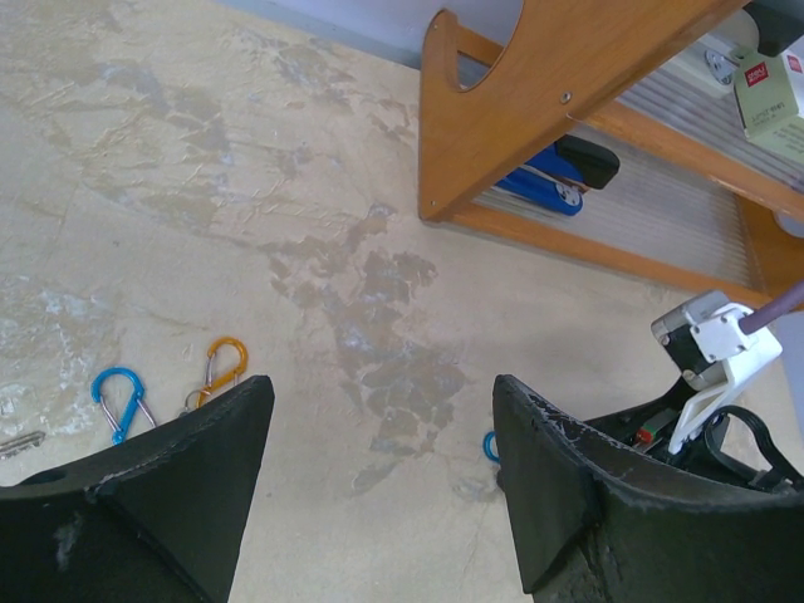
If the blue S-shaped clip at (138,396) were slid left in the camera's view with the gripper held still, would the two get closer?
Answer:
no
Suppose the red tag at (755,74) is rotated so it points at the blue S-shaped clip at (138,396). Does it then point left or right in the camera's view?
Answer:
left
Where would the red tag at (755,74) land, top or bottom, once the image is given a quarter-turn clockwise?
Answer:
bottom
